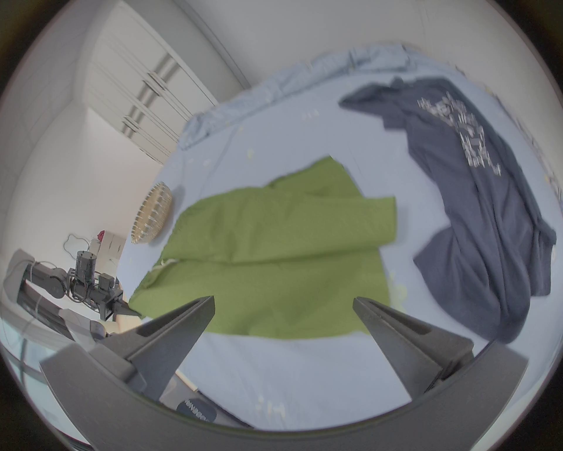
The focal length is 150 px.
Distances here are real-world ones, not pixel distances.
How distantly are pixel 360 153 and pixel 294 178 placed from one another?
0.430 ft

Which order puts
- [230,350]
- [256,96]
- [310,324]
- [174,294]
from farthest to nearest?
[256,96] > [174,294] > [230,350] > [310,324]

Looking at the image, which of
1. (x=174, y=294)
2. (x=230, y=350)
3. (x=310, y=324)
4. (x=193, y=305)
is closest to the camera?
(x=193, y=305)

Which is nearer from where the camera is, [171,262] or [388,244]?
[388,244]

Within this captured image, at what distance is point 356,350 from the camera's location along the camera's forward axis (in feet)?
0.432

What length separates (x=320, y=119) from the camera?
337 millimetres

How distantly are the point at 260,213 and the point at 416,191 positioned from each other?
23.8cm

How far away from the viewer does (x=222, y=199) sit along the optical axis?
296 millimetres

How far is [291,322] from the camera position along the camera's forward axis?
0.546 feet

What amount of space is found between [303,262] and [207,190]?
36.7 cm

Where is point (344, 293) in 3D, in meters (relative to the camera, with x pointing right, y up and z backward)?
(0.073, -0.079, -0.159)

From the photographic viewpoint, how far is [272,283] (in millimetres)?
196

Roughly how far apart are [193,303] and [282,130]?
0.441 meters

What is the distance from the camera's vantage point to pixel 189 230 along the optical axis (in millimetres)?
294

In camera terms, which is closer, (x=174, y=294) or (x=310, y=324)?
(x=310, y=324)

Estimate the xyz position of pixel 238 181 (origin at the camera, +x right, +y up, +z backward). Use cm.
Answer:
(-10.7, 10.8, -36.0)

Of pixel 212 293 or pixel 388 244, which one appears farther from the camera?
pixel 212 293

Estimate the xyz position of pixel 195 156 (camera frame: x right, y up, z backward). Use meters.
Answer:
(-0.415, 0.332, -0.638)

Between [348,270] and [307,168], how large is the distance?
0.179 metres

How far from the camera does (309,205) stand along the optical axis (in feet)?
0.712

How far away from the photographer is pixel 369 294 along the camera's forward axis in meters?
0.148

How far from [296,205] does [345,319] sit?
0.163 m

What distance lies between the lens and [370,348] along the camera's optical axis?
0.126m
